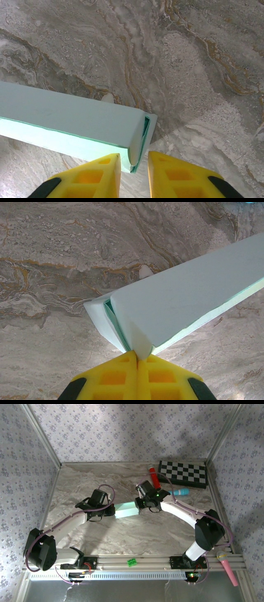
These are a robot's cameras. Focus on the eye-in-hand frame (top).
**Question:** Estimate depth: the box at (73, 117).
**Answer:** 3.7 inches.

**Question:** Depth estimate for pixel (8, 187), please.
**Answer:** 9.6 inches.

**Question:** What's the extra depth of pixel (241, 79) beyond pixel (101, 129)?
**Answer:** 4.3 inches.

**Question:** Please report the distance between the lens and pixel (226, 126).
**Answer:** 7.7 inches.

